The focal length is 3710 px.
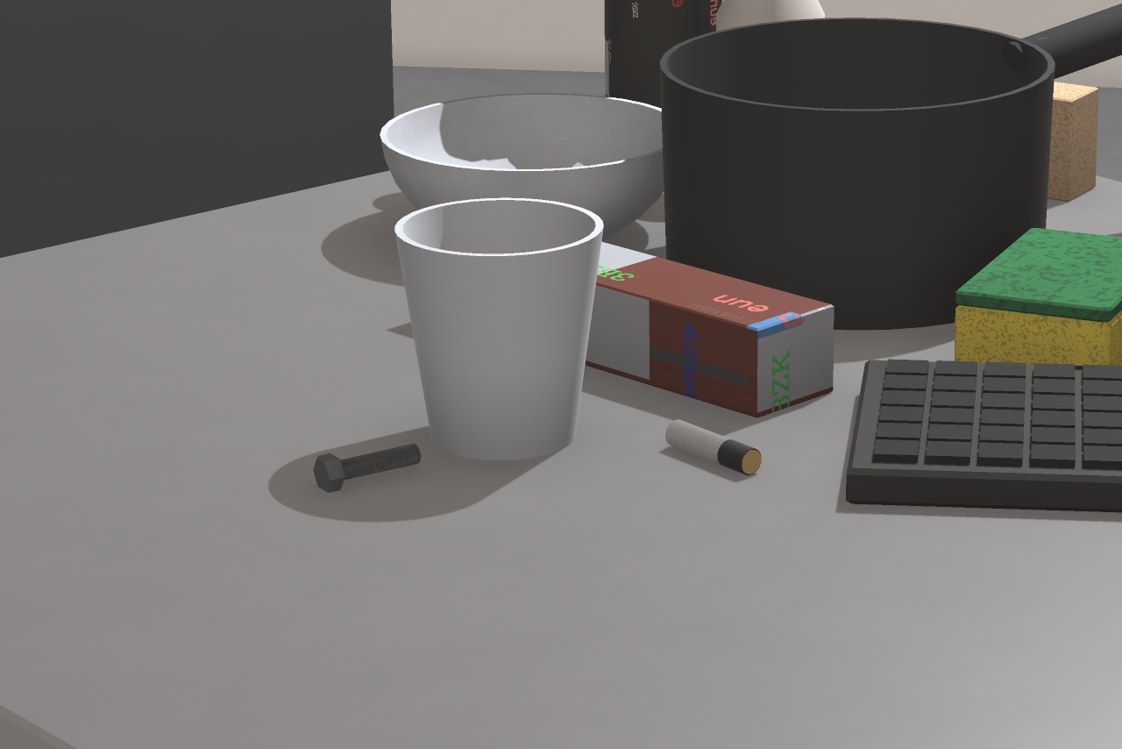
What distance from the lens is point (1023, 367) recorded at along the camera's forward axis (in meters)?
1.449

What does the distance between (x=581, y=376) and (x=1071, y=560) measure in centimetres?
21.7

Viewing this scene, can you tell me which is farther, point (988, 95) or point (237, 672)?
point (988, 95)

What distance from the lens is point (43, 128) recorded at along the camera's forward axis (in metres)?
2.072

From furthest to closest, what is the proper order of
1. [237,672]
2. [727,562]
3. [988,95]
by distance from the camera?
[988,95] → [727,562] → [237,672]

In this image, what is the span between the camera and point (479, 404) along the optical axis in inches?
54.95

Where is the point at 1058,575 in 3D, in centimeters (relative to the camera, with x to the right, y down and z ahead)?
(17.2, 7.0, 128.5)

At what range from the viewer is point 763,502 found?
1.358 metres

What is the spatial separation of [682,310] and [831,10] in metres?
3.871

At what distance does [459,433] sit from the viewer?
1405mm

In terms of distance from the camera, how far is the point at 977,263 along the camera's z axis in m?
1.556

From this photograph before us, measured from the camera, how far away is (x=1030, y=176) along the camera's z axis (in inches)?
61.75

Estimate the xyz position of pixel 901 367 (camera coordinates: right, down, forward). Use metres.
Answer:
(0.133, -0.003, 1.450)

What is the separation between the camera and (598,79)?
5337 millimetres

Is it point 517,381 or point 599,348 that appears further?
point 599,348

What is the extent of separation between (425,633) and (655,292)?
0.917 feet

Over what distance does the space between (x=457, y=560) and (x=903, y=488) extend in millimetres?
168

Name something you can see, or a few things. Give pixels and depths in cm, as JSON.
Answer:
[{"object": "cup", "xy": [500, 320], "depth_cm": 137.9}, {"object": "sponge", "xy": [1045, 303], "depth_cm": 146.4}]
